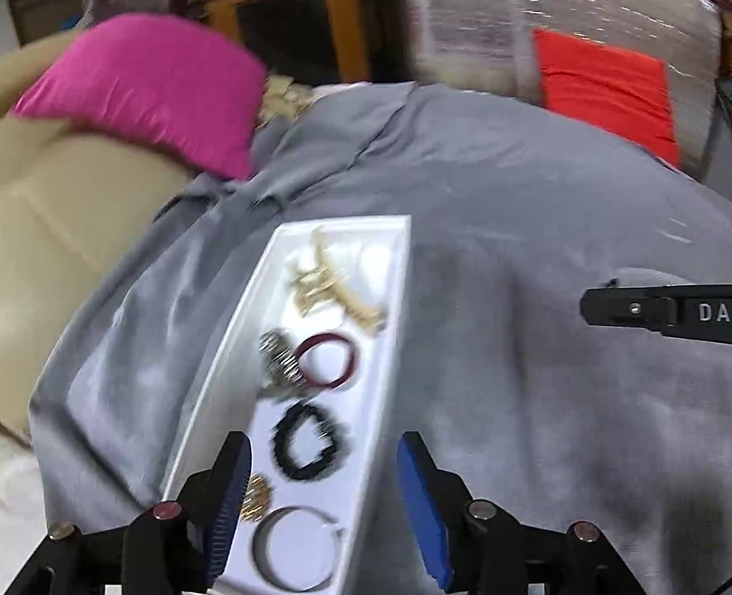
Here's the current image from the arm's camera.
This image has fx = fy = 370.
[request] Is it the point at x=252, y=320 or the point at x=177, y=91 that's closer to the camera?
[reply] the point at x=252, y=320
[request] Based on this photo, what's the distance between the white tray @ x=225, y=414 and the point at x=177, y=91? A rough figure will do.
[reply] 45 centimetres
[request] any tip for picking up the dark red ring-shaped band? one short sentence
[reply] Pinch one side of the band from above, clear of the silvery item touching it.
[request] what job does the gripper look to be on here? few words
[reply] sorting small accessories
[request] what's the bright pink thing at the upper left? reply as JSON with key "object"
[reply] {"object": "cushion"}
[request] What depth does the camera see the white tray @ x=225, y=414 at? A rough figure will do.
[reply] 26 centimetres
